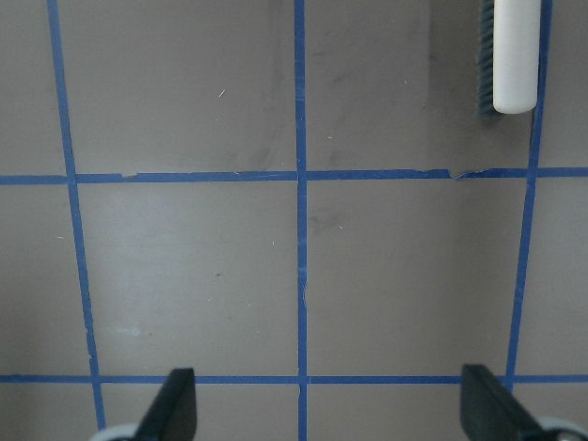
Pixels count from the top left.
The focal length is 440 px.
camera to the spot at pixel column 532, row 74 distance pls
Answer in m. About 0.375 meters.
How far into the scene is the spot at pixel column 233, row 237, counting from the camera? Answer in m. About 0.476 meters.
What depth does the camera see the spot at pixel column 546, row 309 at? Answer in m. About 0.486 meters.
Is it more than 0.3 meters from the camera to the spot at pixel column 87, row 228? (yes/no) Yes.
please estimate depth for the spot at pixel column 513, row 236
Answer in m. About 0.468 meters.
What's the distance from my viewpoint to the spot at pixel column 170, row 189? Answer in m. About 0.466 meters.
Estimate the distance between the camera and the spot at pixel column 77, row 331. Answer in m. About 0.505 meters.
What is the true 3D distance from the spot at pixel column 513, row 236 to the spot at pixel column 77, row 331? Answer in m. About 0.500 meters.
